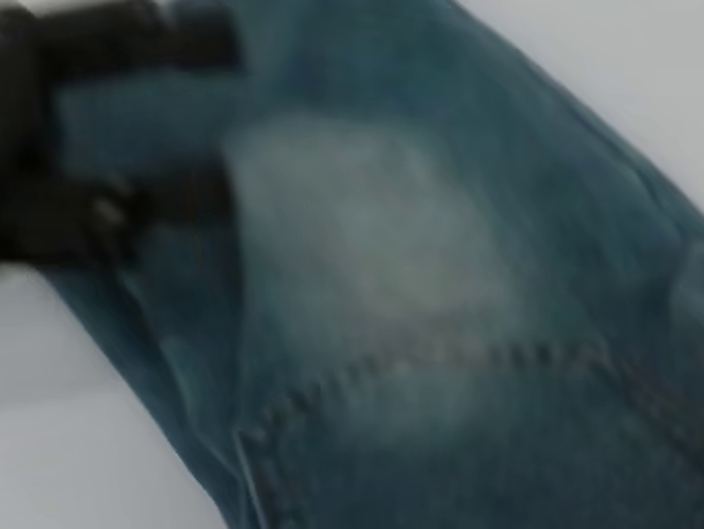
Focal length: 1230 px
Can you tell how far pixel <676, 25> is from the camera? Around 45.7 centimetres.
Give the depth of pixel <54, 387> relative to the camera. It's 44.6 centimetres away.
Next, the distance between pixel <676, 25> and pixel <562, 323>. Just about 13.3 centimetres.
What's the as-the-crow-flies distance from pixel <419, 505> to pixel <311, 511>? My estimate is 3.3 centimetres.
